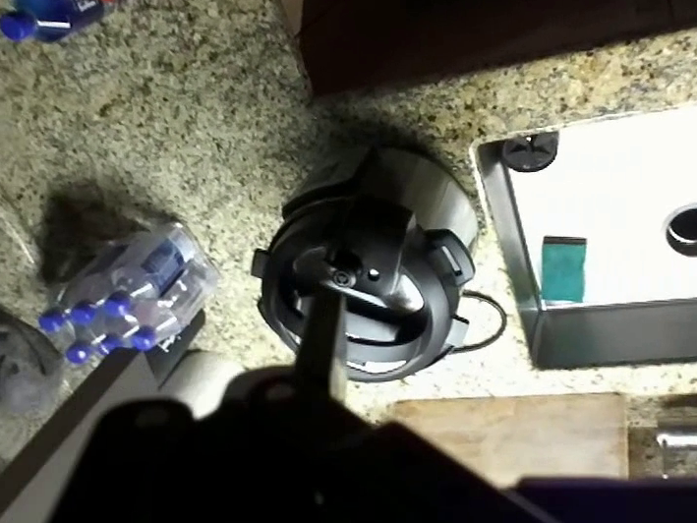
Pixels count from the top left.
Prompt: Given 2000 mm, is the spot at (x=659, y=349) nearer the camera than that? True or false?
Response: True.

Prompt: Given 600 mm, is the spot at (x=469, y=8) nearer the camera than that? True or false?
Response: False.

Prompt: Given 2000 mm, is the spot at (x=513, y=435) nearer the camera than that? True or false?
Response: True.

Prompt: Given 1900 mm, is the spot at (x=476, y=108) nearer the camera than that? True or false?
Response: True.

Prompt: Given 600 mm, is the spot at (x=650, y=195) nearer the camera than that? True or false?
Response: False.

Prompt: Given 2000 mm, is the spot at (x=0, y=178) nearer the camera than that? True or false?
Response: True.

